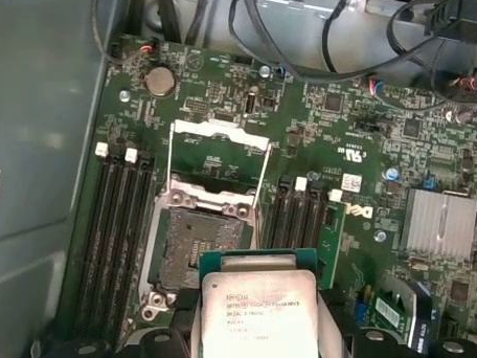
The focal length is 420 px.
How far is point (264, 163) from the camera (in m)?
0.29
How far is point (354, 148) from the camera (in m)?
0.29
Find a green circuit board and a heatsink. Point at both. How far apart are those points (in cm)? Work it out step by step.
Green circuit board: pixel (337, 139), depth ~ 29.2 cm
Heatsink: pixel (439, 225), depth ~ 27.9 cm
Difference in the image plane ~ 8.8 cm
Depth difference = 29.2 - 27.9 = 1.3 cm
Distance = sqrt(difference in the image plane**2 + depth difference**2) = sqrt(8.8**2 + 1.3**2) = 8.9 cm
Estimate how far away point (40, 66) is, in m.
0.21
